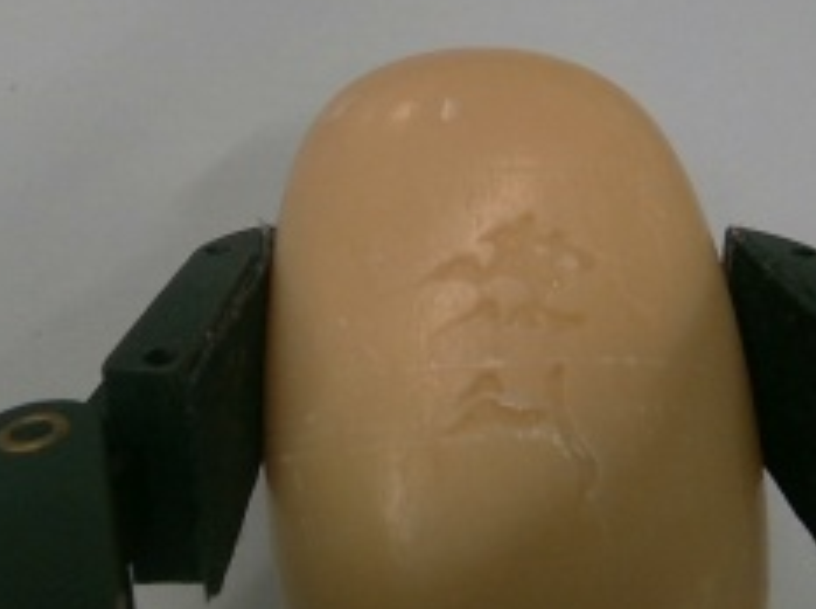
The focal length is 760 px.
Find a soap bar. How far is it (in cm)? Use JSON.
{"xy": [516, 456], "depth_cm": 7.3}
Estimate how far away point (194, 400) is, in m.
0.068
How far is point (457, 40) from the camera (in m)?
0.158
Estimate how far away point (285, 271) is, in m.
0.089
